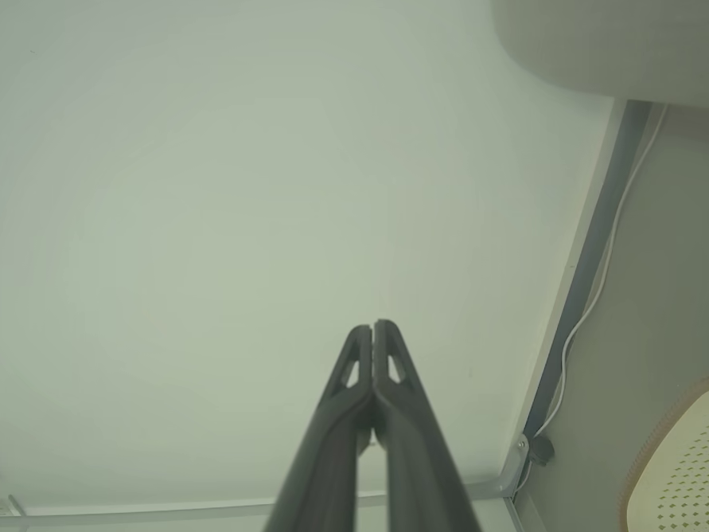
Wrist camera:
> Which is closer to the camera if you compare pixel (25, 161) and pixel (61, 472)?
pixel (25, 161)
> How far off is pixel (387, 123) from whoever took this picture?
~619 millimetres
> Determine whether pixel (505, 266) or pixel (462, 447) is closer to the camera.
pixel (505, 266)
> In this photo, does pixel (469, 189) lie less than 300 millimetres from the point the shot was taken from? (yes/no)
no
